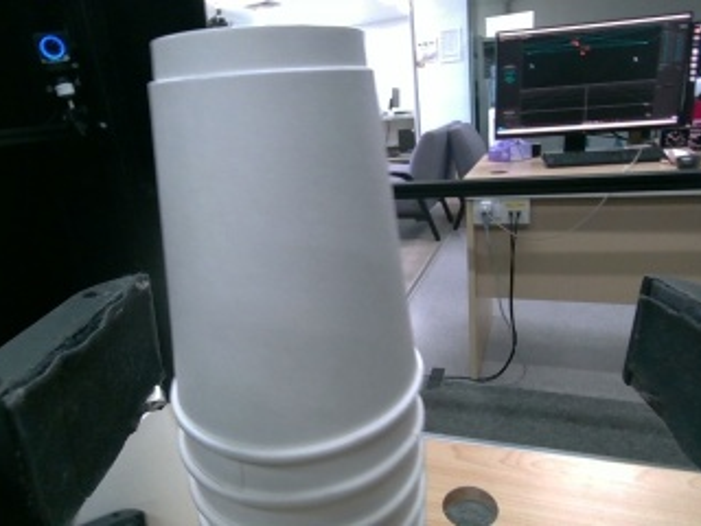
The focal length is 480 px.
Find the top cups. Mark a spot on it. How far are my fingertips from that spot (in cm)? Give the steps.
Where the fingertips would meet: at (388, 290), depth ≈ 11.2 cm
Top cups: at (283, 272), depth ≈ 12.4 cm
Forward = object depth - fingertip depth = 12.4 - 11.2 = 1.2 cm
Right of the fingertips ≈ -2.6 cm
Down from the fingertips ≈ -0.4 cm
Total distance = √(forward² + right² + down²) = √(1.2² + (-2.6)² + (-0.4)²) = 2.9 cm
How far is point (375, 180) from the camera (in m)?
0.136
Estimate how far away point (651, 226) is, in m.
1.394
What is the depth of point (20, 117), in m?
1.225
